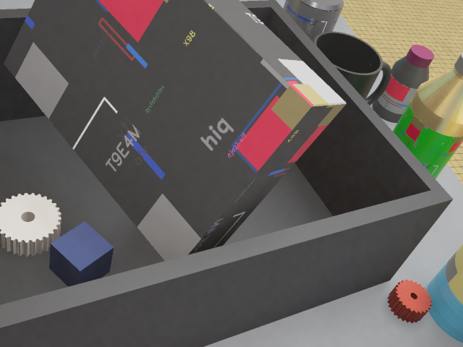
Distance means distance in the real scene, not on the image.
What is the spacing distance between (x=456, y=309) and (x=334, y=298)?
107mm

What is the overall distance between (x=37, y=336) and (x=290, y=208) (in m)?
0.313

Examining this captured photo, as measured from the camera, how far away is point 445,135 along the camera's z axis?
0.568 metres

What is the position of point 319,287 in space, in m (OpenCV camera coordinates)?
(0.073, 0.095, 0.480)

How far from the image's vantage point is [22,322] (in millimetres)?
311

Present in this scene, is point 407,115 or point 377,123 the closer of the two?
point 377,123

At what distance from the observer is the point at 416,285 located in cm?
53.5

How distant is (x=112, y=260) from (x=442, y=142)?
33.9 cm

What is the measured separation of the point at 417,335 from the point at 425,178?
5.75 inches

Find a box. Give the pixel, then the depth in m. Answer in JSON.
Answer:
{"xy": [173, 108], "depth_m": 0.387}

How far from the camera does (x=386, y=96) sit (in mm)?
725

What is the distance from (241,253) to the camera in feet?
1.242

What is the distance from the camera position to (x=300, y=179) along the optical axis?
61.8 centimetres

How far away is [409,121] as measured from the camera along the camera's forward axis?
586 mm

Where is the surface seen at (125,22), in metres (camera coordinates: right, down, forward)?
(-0.073, -0.105, 0.398)

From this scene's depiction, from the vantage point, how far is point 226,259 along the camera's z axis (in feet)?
1.221

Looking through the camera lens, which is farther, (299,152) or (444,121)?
(444,121)

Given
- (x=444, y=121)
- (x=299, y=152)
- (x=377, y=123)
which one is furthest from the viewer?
(x=444, y=121)

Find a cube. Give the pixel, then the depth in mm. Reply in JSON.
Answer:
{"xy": [80, 256], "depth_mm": 444}
